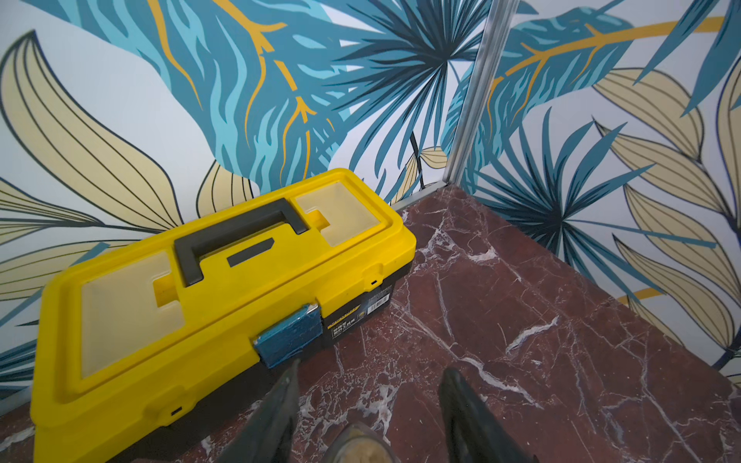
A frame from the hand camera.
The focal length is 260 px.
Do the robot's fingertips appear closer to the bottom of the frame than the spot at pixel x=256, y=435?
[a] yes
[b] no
b

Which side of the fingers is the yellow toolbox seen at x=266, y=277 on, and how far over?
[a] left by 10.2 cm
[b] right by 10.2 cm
a

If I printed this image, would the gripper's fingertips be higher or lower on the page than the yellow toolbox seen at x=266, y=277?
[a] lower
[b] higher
a

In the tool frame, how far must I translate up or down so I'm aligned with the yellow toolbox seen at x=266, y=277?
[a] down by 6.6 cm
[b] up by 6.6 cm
a

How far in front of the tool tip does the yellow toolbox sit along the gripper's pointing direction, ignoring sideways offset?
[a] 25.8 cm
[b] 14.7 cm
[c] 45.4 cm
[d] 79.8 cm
b

